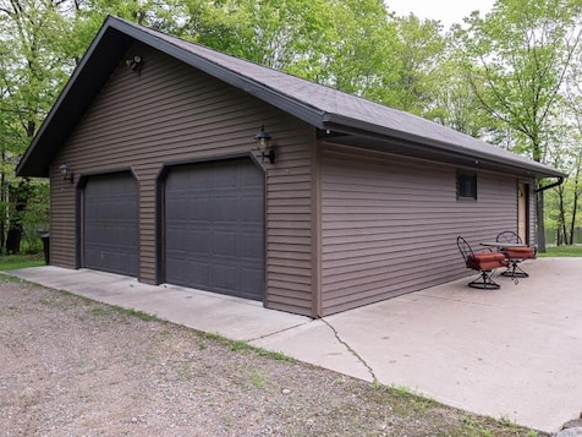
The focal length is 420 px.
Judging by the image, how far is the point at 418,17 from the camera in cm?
2061

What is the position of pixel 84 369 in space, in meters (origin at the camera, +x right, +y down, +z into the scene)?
(-1.78, 1.30, 3.61)

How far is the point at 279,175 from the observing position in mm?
5500

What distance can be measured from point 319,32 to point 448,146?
12.9 meters

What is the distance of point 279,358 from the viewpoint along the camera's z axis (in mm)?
3818

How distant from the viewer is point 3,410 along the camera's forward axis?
112 inches

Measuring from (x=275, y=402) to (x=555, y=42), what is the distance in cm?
1838

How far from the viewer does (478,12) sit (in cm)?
1706

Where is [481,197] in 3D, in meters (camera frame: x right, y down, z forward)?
(3.99, -0.45, 9.20)

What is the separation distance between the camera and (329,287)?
5.29 metres

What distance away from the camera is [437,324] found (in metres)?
4.85

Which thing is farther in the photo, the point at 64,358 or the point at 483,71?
the point at 483,71

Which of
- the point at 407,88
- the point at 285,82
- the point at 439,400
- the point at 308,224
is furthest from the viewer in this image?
the point at 407,88

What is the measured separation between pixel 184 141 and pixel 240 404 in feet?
15.9

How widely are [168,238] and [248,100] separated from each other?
2.93 m

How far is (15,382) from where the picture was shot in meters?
3.33

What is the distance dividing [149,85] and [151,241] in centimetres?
279

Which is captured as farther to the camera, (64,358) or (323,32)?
(323,32)

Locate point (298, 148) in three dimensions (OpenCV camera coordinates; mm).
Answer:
(93, -869, 5272)

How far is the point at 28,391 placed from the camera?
316 cm

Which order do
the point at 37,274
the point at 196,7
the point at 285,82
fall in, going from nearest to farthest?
the point at 285,82 < the point at 37,274 < the point at 196,7

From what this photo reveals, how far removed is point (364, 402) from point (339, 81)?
17.6m

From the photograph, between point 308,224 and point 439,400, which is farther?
point 308,224
